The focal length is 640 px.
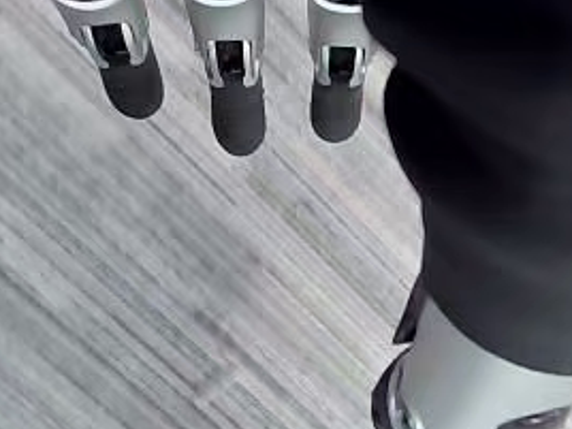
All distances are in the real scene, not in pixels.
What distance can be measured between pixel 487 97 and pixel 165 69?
539mm

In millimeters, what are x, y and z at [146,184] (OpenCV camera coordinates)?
(-121, -25, 563)

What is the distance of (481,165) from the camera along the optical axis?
0.221 feet

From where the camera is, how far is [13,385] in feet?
1.74

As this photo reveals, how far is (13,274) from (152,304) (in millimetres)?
113

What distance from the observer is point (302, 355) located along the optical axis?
600 millimetres

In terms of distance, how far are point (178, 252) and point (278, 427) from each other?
0.616ft

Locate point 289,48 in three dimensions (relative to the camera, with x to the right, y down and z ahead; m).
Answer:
(0.004, -0.157, 0.610)

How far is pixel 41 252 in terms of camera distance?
53.8 cm

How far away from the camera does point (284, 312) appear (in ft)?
1.96

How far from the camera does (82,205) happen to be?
1.797 ft

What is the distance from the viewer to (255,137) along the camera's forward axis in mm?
200

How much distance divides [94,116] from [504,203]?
0.53 meters

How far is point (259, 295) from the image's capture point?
0.59m

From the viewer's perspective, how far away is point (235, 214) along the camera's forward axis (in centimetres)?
58.5

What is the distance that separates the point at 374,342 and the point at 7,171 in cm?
36.4

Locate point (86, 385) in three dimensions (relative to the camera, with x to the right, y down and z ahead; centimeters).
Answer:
(-16.7, 14.5, 54.5)

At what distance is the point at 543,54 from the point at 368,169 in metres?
0.58
